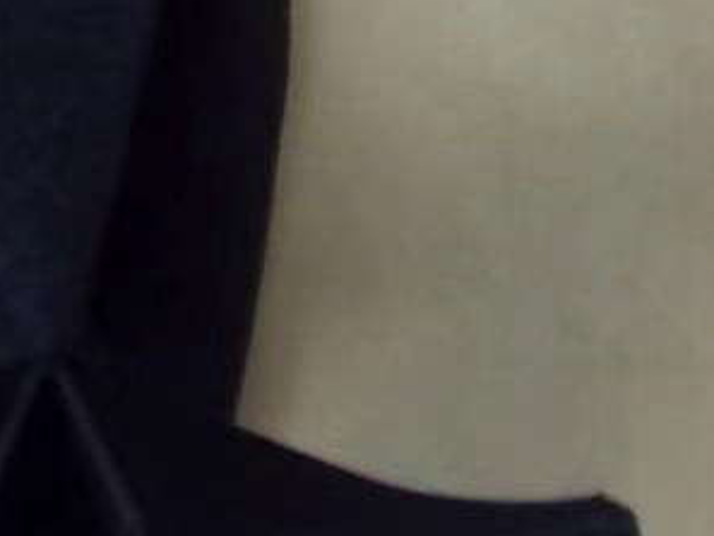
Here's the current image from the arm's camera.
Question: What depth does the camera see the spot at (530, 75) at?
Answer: ~219 mm.

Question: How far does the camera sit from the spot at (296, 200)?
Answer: ~209 mm.

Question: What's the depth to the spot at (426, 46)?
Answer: ~217 mm.

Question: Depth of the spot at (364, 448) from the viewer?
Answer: ~206 mm.

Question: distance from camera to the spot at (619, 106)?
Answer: ~220 mm.

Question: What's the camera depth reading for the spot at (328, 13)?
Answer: ~215 mm.

